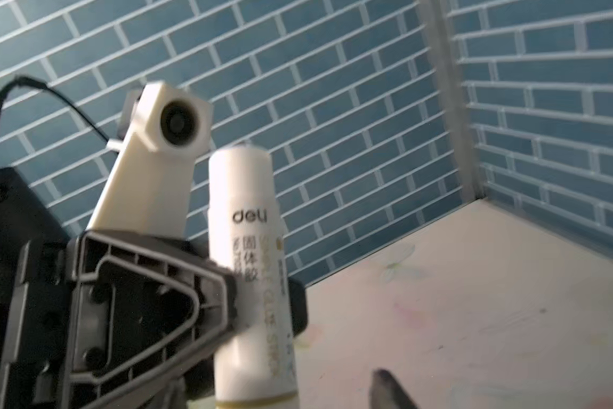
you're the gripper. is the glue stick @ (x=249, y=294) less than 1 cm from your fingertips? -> No
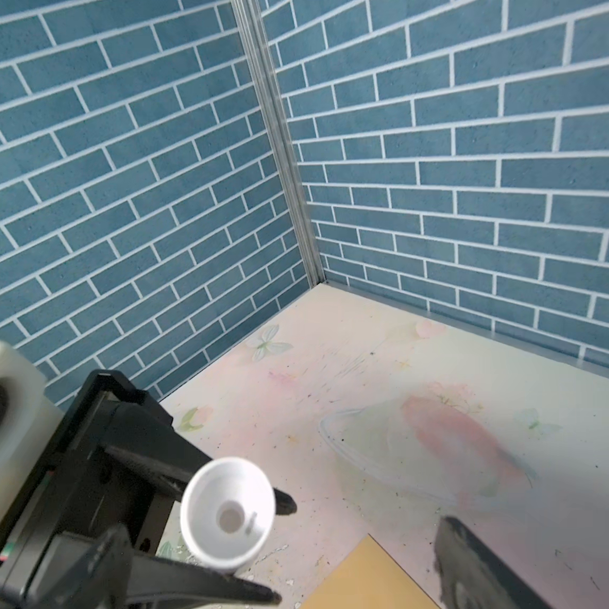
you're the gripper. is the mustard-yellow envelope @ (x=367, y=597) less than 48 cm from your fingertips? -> Yes
